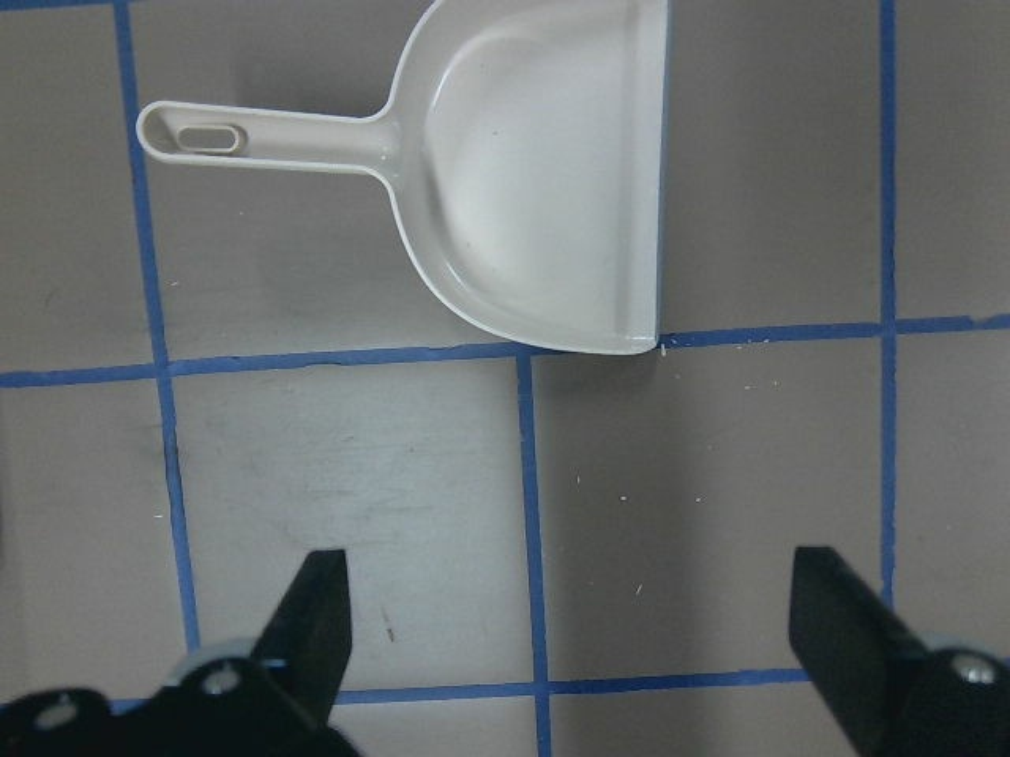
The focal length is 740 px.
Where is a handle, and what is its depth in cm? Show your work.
Location: (177, 133)
Endpoints: (137, 132), (397, 145)
Size in pixels = √((397 - 137)² + (145 - 132)²) = 260 px
Actual size ≈ 13.6 cm
Distance from the camera = focal length · actual size / size in pixels = 740 · 13.6 / 260 = 38.7 cm
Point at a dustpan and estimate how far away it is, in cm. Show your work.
Location: (513, 145)
Endpoints: (166, 161), (660, 178)
Size in pixels = √((660 - 166)² + (178 - 161)²) = 494 px
Actual size ≈ 28.7 cm
Distance from the camera = focal length · actual size / size in pixels = 740 · 28.7 / 494 = 43.0 cm
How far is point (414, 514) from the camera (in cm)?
50.0
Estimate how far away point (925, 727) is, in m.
0.09
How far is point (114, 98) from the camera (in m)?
0.47
